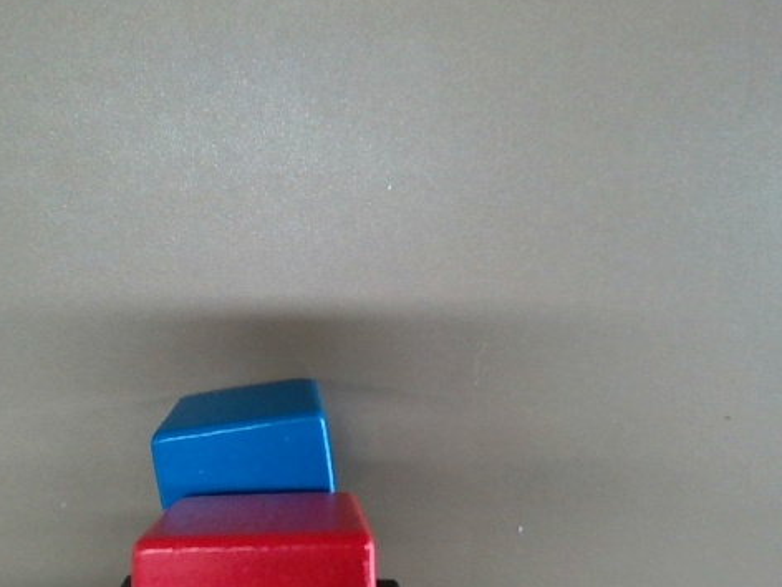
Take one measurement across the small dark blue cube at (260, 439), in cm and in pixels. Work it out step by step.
Physical size ~ 5.0 cm
Opposite edges: (151, 451), (329, 433)
Size in pixels = sqrt((329 - 151)**2 + (451 - 433)**2) = 179 px
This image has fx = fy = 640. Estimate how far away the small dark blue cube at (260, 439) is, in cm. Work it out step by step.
Distance from the camera = focal length * physical size / size in pixels = 640 * 5.0 / 179 = 17.9 cm
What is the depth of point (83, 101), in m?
0.203
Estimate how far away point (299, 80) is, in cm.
20.4
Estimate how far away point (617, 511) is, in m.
0.238
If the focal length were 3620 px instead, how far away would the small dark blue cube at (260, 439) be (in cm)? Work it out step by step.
Distance from the camera = focal length * physical size / size in pixels = 3620 * 5.0 / 179 = 101.1 cm
